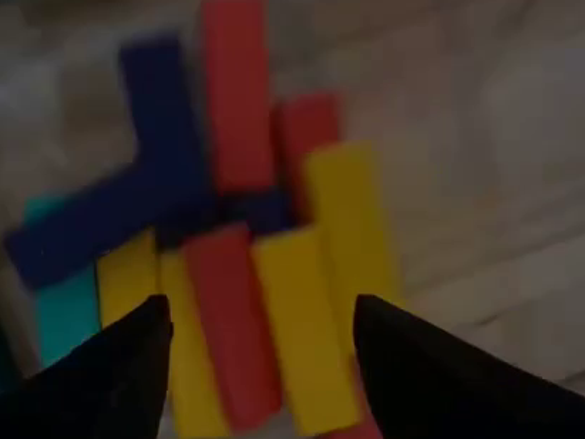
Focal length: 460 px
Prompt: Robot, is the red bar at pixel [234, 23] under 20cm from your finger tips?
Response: yes

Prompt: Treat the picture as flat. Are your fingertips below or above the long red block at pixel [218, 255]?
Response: below

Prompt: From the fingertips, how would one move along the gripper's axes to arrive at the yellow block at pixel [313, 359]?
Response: 2.2cm right, then 4.4cm down, then 4.8cm forward

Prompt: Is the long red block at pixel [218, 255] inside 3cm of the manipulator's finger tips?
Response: no

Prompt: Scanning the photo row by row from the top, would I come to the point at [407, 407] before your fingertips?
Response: no

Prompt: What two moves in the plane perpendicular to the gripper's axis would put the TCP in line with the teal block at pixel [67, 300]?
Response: 7.2cm left, then 2.8cm down

